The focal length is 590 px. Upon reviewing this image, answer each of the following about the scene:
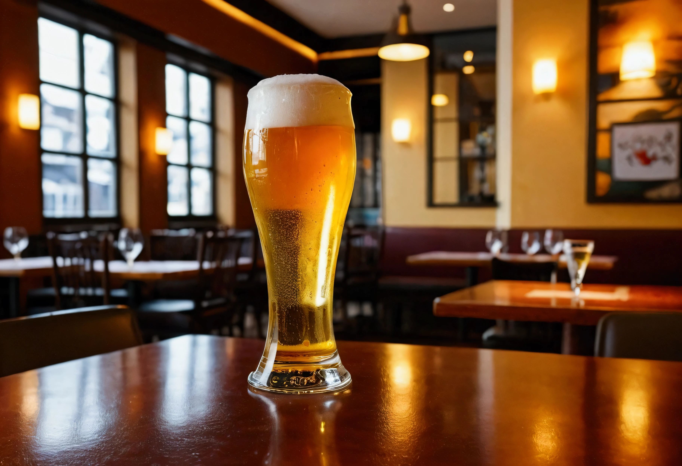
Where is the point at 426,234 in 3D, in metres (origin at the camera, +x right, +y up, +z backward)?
(0.92, -0.02, -6.37)

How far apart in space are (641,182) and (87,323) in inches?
186

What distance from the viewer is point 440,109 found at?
6.96 meters

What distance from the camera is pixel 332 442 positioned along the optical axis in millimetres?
387

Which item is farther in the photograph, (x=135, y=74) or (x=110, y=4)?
(x=135, y=74)

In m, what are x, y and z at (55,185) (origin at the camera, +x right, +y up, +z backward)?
(-2.60, 0.43, -5.42)

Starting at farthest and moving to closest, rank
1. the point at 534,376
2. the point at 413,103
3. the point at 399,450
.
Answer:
1. the point at 413,103
2. the point at 534,376
3. the point at 399,450

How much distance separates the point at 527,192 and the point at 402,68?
2790mm

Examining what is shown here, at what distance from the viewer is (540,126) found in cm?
496

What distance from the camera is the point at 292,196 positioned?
1.71 ft

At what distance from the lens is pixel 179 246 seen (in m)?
4.55

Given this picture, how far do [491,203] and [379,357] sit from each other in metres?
6.23

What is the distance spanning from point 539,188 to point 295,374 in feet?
15.8

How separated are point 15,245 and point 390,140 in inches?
178

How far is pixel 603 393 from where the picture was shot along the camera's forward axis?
510 mm

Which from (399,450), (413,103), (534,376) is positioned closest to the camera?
(399,450)

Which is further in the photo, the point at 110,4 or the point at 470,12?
the point at 470,12

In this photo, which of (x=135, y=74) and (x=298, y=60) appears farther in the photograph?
(x=298, y=60)

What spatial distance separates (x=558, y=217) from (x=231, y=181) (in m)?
4.32

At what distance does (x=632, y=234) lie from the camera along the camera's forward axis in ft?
15.8

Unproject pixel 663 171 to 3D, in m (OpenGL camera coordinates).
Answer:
(2.53, 0.48, -4.66)

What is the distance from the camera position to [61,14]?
5234 mm

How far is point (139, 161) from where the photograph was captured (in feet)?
20.4
